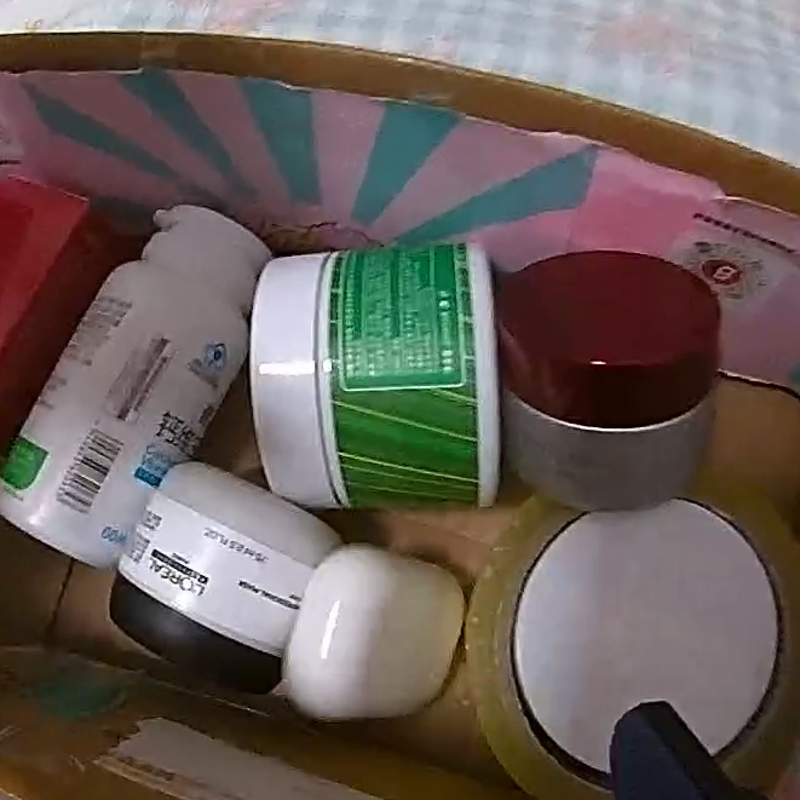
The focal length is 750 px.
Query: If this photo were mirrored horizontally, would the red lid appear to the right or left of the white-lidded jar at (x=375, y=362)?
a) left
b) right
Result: a
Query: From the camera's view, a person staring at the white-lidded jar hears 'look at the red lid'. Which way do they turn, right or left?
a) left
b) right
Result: b
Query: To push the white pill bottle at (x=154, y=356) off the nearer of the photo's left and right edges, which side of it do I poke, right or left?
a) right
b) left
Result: a
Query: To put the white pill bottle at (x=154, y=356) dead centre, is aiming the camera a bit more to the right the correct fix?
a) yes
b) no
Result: b
